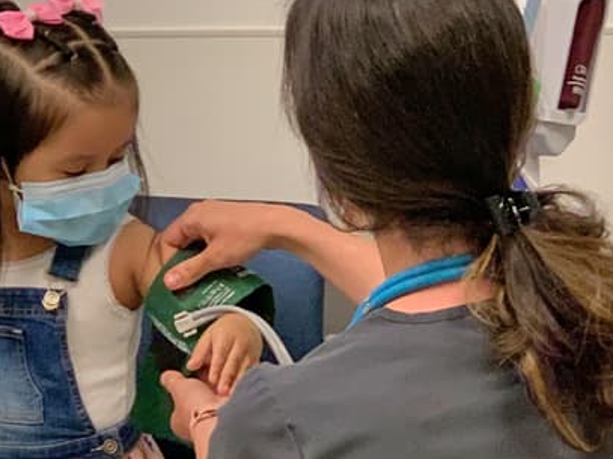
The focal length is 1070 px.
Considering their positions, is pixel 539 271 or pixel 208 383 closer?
pixel 539 271

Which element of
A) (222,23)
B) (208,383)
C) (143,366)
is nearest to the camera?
(208,383)

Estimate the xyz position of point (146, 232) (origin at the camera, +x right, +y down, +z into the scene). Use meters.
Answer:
(-0.20, 0.00, 1.34)

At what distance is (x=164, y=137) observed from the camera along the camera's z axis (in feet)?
6.12

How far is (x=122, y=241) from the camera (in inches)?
51.8

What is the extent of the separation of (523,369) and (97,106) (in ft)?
2.09

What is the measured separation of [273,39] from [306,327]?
1.93ft

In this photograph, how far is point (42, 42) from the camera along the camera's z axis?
124 cm

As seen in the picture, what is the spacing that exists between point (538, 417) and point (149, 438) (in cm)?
72

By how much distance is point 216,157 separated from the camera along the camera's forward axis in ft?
6.12

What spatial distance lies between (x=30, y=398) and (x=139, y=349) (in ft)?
0.61

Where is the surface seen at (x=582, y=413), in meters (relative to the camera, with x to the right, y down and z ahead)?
(0.20, 0.13, 0.79)

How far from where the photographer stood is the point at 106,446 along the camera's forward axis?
51.2 inches

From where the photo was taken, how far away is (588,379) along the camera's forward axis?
0.79 meters

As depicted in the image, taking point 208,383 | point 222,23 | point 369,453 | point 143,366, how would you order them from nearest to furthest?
point 369,453 < point 208,383 < point 143,366 < point 222,23

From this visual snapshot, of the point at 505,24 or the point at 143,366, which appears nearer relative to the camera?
the point at 505,24

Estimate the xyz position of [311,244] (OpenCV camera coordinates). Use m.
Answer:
(0.01, 0.02, 1.37)

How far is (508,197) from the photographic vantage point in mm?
818

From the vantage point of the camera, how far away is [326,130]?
0.79m

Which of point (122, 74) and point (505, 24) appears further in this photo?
point (122, 74)

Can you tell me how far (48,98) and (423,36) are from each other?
586mm

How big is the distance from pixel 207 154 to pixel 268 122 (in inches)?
4.9

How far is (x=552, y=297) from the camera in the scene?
78 cm
